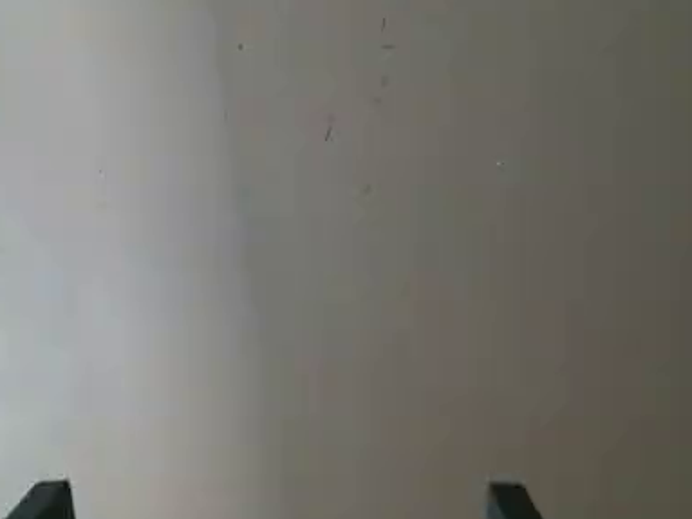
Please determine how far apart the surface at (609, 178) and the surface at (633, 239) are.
The Euclidean distance from the surface at (609, 178) to the surface at (633, 239) measures 5.8 cm.

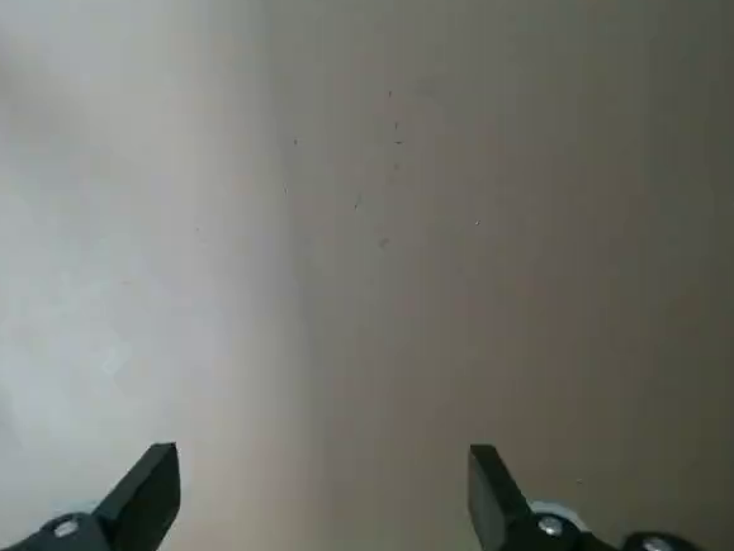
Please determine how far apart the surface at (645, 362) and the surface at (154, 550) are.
The Euclidean distance from the surface at (645, 362) to the surface at (154, 550) measures 64.6 cm.

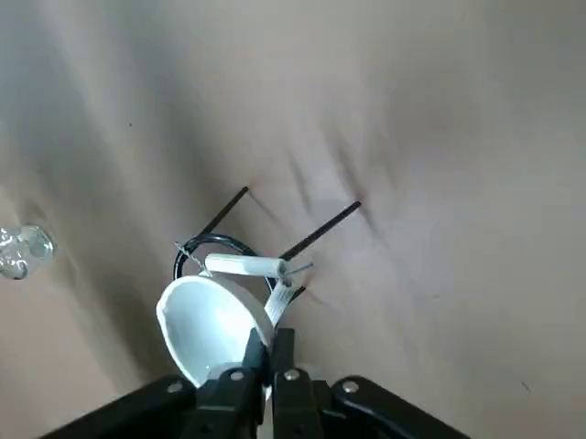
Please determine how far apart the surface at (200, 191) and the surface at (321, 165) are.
The Euclidean distance from the surface at (200, 191) to the surface at (321, 165) measures 13.8 cm.

